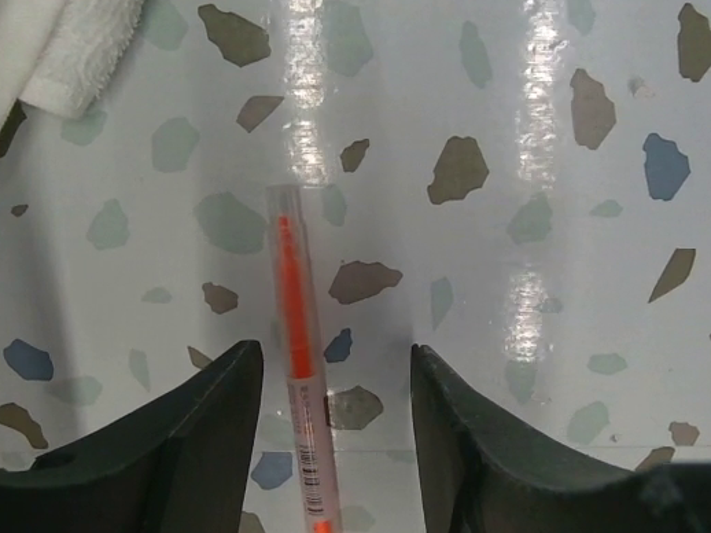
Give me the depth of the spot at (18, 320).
About 16.0 centimeters.

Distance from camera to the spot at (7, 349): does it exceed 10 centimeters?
Yes.

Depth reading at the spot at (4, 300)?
About 15.8 centimeters.

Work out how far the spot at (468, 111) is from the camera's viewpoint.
About 14.2 centimeters.

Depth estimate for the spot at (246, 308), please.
About 15.7 centimeters.

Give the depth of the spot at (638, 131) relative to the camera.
About 14.2 centimeters.

